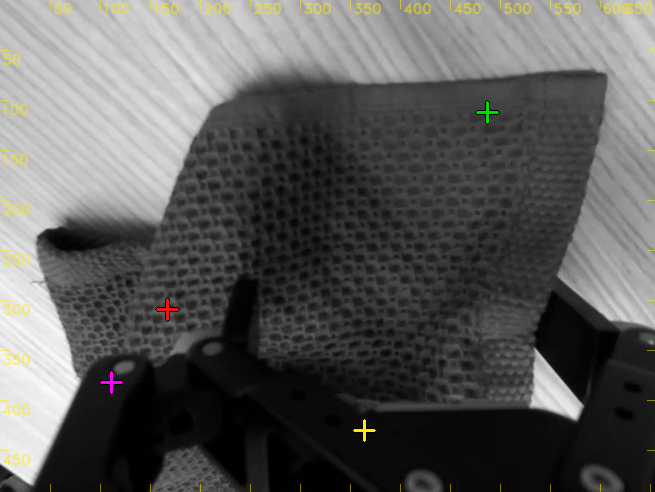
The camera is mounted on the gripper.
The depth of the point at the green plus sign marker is 6.0 in.
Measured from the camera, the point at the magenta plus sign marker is 3.8 in away.
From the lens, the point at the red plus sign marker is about 6.5 in away.
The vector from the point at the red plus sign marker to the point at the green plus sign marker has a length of 4.7 in.
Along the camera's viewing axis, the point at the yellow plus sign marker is 3.2 in out.
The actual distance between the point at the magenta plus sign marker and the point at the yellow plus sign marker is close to 2.0 in.
